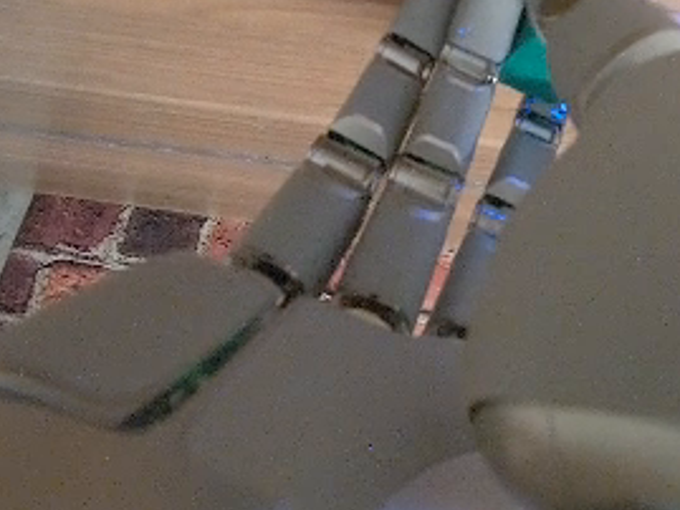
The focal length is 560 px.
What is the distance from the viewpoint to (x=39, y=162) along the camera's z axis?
543 millimetres

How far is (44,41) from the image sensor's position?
271mm

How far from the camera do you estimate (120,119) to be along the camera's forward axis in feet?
1.188

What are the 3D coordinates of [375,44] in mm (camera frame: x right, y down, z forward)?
(13, -69, 198)

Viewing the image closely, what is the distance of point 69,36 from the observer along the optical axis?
0.849 ft

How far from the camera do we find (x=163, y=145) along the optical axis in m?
0.401

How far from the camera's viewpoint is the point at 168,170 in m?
0.475

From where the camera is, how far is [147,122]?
356 millimetres

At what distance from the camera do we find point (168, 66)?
266 millimetres

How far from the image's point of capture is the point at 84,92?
32.5 centimetres

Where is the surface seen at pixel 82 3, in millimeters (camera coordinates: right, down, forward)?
(-86, -83, 225)
